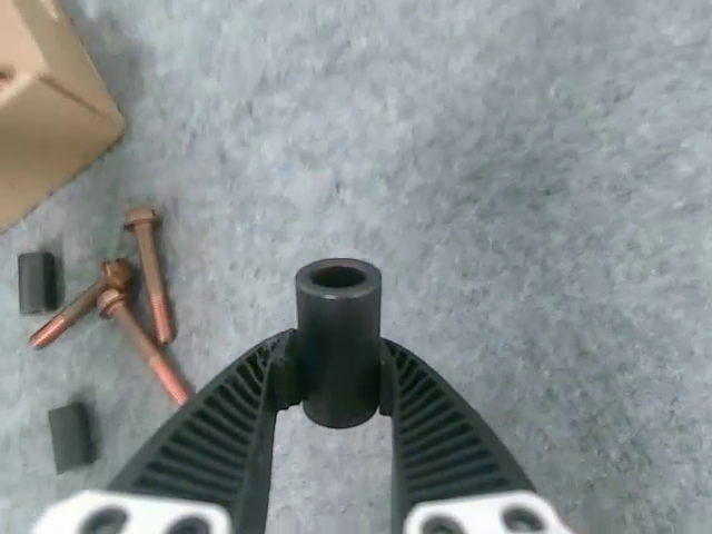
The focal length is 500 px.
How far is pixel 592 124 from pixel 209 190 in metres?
0.205

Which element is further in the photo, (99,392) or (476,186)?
(99,392)

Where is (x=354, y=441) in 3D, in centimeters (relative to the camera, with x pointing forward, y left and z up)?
(24.8, 0.6, -8.6)

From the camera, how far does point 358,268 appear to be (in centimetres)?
12.6

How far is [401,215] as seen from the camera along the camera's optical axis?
0.260 meters

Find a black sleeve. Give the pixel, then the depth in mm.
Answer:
[339,323], 114 mm

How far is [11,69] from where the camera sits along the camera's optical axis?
1.066 ft

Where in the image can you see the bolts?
[148, 273]

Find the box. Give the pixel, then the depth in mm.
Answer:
(45, 111), 252 mm

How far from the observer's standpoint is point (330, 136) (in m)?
0.274

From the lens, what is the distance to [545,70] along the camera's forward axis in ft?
0.836

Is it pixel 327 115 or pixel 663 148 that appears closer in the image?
pixel 663 148

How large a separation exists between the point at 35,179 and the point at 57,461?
0.513 ft

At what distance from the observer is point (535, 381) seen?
235mm

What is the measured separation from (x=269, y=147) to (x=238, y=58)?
2.34 inches

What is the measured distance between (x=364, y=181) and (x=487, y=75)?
8.4cm

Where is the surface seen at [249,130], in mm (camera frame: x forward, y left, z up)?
(285, 66, 77)

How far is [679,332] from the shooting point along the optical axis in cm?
22.5

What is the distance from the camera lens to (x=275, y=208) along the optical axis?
0.275m

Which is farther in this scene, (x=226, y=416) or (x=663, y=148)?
(x=663, y=148)
